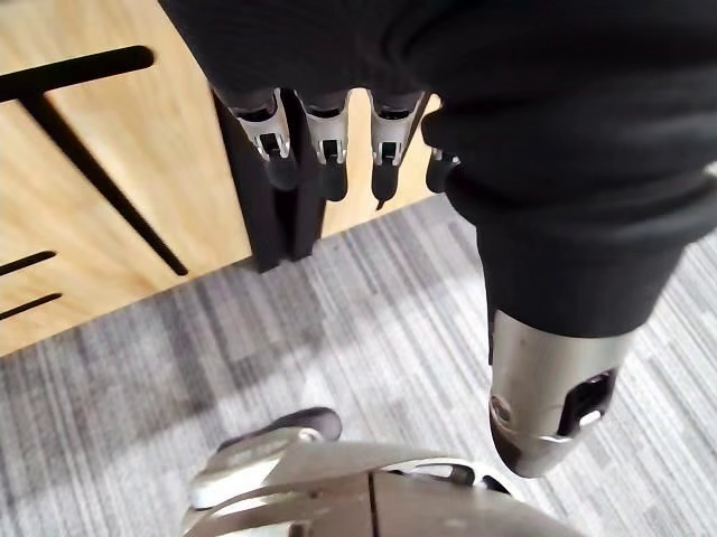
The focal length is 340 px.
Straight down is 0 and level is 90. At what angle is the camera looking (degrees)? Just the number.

25

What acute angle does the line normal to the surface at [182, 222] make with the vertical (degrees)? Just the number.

89

